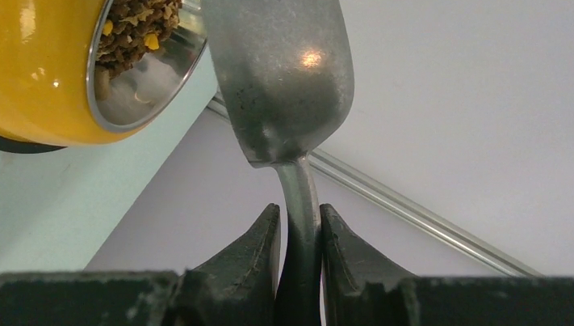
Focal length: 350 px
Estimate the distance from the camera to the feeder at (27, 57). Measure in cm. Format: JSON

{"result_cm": 14.0}

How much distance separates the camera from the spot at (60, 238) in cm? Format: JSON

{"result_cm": 33.0}

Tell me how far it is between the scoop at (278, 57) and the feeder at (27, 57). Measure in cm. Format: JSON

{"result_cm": 11.1}

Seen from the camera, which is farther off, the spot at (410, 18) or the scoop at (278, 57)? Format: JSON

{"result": "spot at (410, 18)"}

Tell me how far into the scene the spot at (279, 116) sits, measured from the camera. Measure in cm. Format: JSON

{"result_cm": 9.9}

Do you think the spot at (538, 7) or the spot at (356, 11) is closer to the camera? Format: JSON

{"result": "spot at (538, 7)"}

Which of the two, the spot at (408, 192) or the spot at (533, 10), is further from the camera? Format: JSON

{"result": "spot at (408, 192)"}

